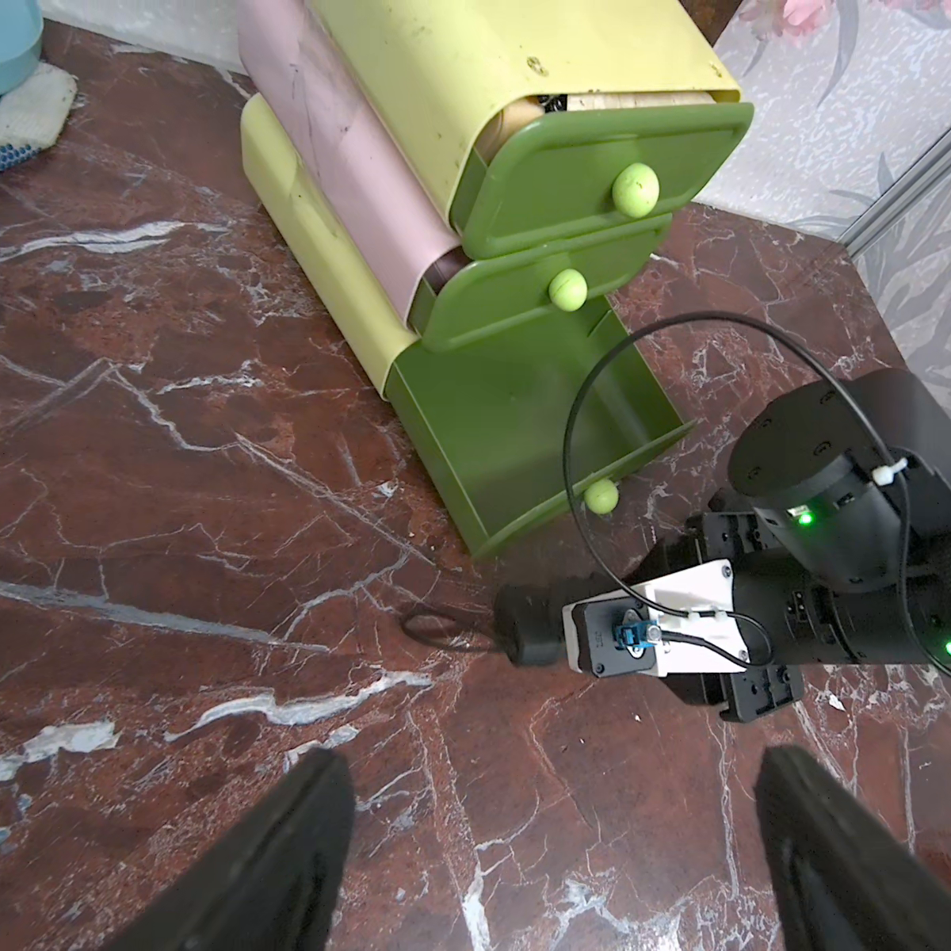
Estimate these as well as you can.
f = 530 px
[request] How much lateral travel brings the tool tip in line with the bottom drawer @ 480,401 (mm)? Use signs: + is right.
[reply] -55
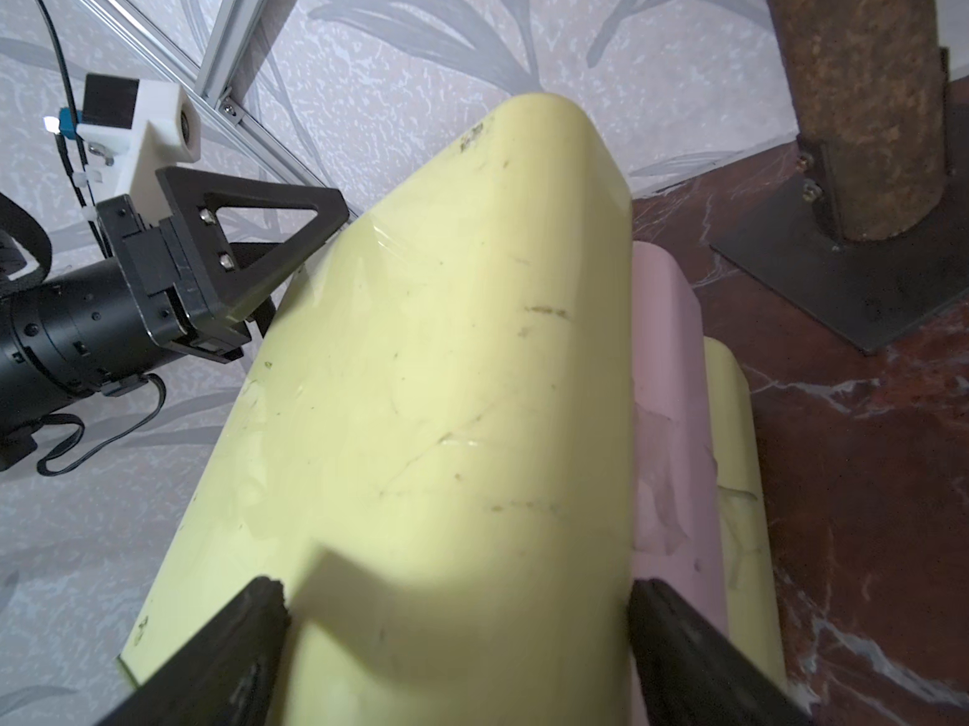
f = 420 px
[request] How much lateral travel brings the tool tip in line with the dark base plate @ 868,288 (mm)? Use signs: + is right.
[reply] +244
